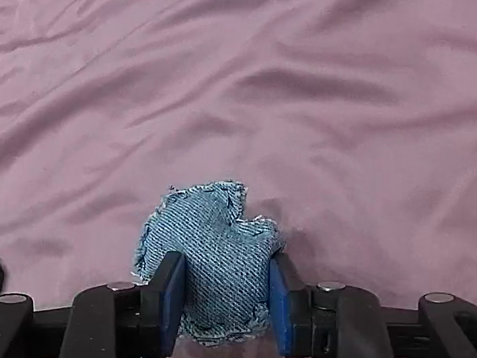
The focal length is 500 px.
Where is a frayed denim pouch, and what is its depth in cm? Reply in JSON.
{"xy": [214, 252], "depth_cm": 13.5}
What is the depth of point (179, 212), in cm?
14.6
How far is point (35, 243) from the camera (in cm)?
25.4
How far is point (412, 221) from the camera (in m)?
0.173
